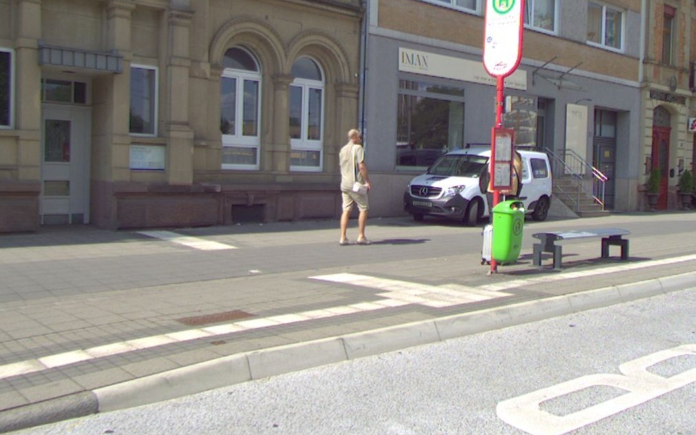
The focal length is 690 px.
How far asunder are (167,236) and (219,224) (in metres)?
2.02

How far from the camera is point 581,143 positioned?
22.5 m

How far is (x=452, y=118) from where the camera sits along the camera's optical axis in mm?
19207

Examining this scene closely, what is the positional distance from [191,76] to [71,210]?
3322mm

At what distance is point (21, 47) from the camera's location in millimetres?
11131

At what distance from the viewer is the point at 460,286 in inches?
290

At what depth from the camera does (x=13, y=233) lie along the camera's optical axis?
11244mm

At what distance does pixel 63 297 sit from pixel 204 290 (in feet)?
4.54

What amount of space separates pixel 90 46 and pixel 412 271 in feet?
24.5

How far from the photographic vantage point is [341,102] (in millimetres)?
16081

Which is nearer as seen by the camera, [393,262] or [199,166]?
[393,262]

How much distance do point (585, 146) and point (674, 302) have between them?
52.3ft

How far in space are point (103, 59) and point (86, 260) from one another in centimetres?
427

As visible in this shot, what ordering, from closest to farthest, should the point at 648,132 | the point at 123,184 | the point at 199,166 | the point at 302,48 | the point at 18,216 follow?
the point at 18,216, the point at 123,184, the point at 199,166, the point at 302,48, the point at 648,132

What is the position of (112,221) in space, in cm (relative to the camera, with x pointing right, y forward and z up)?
(-419, 1228, -8)

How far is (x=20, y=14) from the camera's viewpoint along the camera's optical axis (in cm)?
1118

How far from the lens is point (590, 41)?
22648 mm

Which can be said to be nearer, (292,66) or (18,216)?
(18,216)

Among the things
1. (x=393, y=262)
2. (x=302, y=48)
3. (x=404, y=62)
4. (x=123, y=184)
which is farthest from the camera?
(x=404, y=62)

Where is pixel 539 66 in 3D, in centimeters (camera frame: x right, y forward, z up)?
(585, 2071, 443)

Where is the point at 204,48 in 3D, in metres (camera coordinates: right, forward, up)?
(-2.80, 13.28, 3.18)

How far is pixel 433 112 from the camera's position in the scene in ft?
84.9

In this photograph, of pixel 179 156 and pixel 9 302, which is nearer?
pixel 9 302
